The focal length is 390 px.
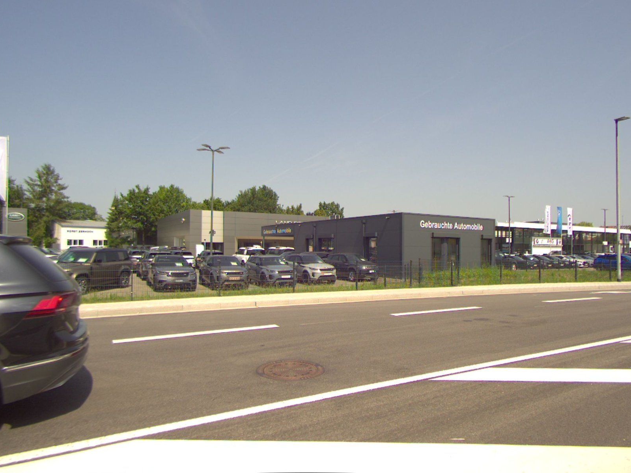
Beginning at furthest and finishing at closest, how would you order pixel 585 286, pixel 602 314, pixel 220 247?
1. pixel 220 247
2. pixel 585 286
3. pixel 602 314

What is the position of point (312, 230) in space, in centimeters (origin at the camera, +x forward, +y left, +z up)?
(3396, 29, 47)

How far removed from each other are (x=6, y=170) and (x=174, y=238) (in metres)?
34.6

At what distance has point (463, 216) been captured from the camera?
92.8ft

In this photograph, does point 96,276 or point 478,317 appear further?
point 478,317

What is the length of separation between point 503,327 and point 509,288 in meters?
9.36

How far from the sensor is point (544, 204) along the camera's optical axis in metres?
53.2

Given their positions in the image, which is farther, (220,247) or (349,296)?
(220,247)

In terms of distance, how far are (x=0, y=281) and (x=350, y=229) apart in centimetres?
2675

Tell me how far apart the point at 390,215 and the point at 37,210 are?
259 ft

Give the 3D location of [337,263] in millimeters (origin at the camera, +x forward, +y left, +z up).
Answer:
(13900, -780, -915)

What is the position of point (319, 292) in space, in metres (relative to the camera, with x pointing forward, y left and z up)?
(12.57, -0.14, -1.74)

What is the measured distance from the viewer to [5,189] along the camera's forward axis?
22.6 metres

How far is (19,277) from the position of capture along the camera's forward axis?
10.5 ft

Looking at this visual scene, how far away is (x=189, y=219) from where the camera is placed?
1939 inches

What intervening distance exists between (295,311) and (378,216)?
18.6 meters

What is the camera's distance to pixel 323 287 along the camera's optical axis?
547 inches

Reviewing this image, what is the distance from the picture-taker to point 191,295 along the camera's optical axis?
12.5 ft

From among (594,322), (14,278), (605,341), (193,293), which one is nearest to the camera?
(14,278)

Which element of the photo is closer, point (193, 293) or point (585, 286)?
point (193, 293)

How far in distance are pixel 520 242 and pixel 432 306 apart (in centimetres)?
7024

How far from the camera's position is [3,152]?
22.5 meters

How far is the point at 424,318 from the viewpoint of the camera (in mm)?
8272
